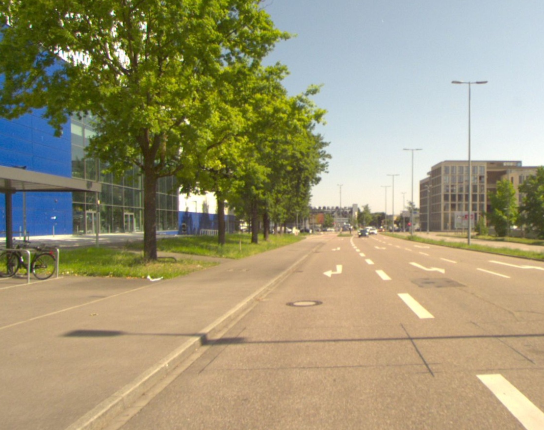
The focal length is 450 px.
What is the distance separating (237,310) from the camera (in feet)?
30.2

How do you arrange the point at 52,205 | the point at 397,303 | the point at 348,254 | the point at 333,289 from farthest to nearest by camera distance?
the point at 52,205 > the point at 348,254 > the point at 333,289 > the point at 397,303

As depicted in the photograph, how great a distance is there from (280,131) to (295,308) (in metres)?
9.16

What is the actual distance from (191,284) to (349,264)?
9.50 metres

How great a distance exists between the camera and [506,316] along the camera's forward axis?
7.45 metres

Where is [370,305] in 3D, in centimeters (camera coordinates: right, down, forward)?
(223, 197, 943)

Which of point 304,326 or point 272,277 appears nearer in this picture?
point 304,326

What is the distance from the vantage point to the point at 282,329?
25.1 feet

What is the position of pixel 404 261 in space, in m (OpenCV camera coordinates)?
(6.58, 2.24, 20.87)

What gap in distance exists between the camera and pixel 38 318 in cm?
857

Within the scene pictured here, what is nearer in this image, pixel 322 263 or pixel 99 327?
pixel 99 327

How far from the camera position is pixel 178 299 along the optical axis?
10.6m

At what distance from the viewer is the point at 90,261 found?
62.3 feet

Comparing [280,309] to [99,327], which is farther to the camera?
[280,309]

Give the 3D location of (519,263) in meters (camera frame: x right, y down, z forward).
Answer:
(10.30, 2.00, 17.00)

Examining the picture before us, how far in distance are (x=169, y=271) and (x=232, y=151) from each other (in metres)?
7.33

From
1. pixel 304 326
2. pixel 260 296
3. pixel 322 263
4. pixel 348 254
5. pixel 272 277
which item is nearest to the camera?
pixel 304 326

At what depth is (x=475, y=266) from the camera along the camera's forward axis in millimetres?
16641

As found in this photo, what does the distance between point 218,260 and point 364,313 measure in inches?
563

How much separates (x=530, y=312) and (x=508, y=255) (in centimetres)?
1522

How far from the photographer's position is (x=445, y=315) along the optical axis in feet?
25.9

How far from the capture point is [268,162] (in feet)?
94.5

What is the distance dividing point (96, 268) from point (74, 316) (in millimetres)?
6816
